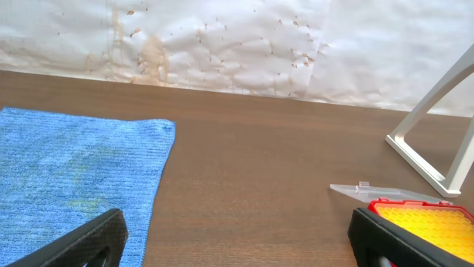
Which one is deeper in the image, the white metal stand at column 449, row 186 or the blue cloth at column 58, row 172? white metal stand
